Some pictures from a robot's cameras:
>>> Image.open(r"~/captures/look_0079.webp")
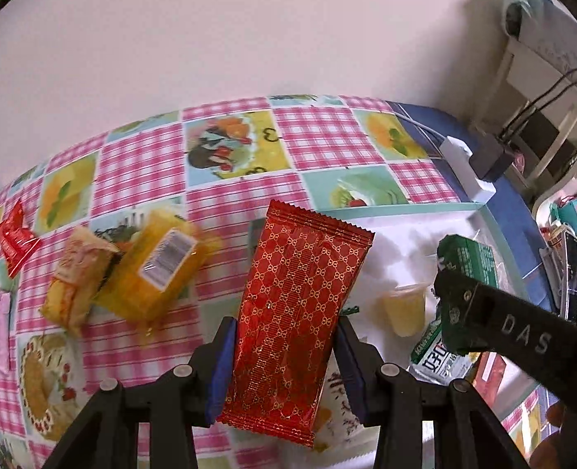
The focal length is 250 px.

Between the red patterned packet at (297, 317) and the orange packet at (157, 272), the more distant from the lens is the orange packet.
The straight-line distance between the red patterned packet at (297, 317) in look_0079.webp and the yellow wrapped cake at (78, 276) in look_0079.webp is 19.0 cm.
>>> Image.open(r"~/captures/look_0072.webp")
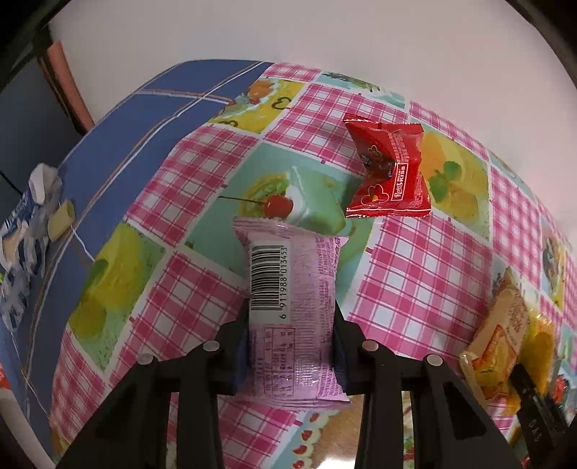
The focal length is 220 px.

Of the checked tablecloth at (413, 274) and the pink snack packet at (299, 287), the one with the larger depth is the checked tablecloth.
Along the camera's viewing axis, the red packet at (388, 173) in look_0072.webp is 12.7 cm out.
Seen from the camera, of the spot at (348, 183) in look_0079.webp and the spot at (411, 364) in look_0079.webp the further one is the spot at (348, 183) in look_0079.webp.
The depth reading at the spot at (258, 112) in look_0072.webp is 20.5 cm.
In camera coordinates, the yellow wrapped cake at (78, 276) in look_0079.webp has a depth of 16.0 cm.
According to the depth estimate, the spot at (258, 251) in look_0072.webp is 10.2 cm from the camera.
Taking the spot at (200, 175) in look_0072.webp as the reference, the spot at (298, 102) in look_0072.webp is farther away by 4.1 cm.
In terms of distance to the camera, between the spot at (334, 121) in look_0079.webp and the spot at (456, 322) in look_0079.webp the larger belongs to the spot at (334, 121) in look_0079.webp.
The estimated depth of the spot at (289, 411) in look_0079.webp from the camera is 9.3 cm.
